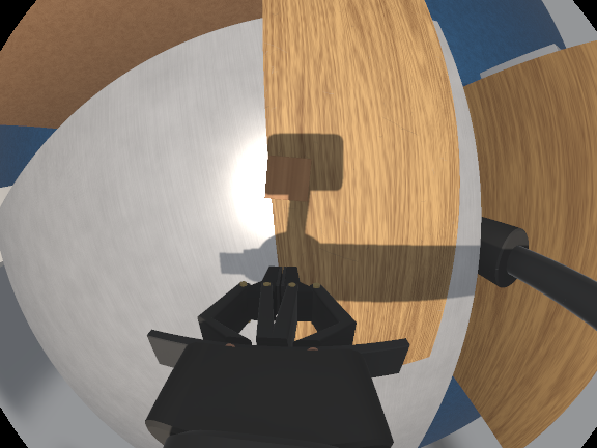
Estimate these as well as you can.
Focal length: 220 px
How far does the camera sit from the cube at 287,178?
[A] 0.073 meters [B] 0.347 meters [C] 0.160 meters
[C] 0.160 meters
Is the point at 165,242 less than 0.099 meters from the camera?
[A] Yes [B] No
[B] No
How far apart are the point at 190,208 and the cube at 287,178 in real space, point to point?
[A] 0.105 meters [B] 0.025 meters [C] 0.051 meters [D] 0.012 meters
[A] 0.105 meters
Tell me the distance between the camera and the point at 118,355.
[A] 0.240 meters [B] 0.506 meters
[A] 0.240 meters
How far back from the lens is the point at 190,208?
[A] 0.509 meters [B] 0.195 meters [C] 0.120 meters [D] 0.315 meters
[B] 0.195 meters
Given the point at 424,266 and the point at 167,43, return the one farther from the camera.
[A] the point at 424,266 [B] the point at 167,43
[B] the point at 167,43
Along the viewing direction, how far away is the point at 152,252?
[A] 0.697 meters [B] 0.203 meters [C] 0.306 meters [D] 0.462 meters
[B] 0.203 meters
Tell me the distance between the camera and the point at 359,203.
[A] 0.025 meters [B] 0.100 meters [C] 0.050 meters [D] 0.197 meters
[D] 0.197 meters
